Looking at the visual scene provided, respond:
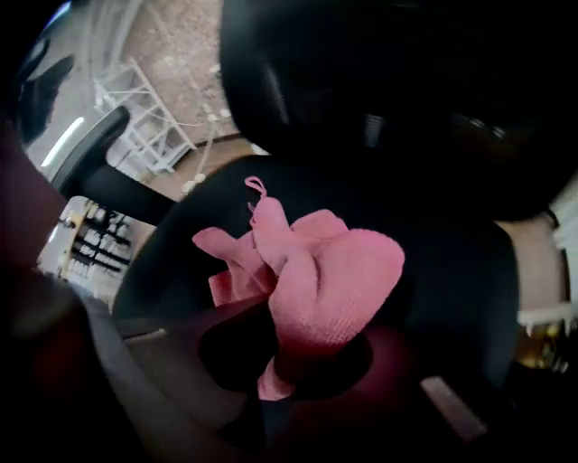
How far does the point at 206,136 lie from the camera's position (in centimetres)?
166.8

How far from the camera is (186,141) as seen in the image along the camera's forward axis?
5.890ft

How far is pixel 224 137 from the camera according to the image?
1.49 metres

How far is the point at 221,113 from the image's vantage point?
4.109 ft

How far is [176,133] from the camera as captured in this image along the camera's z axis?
5.341 ft

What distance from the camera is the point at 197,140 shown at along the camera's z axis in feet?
5.89

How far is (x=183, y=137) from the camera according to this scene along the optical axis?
1715mm
